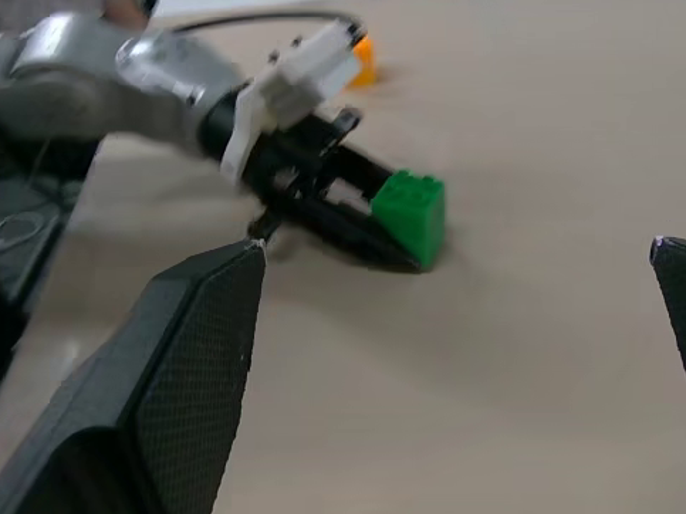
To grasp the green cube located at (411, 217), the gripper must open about 5 centimeters.
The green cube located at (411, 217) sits 30 centimeters from the camera.
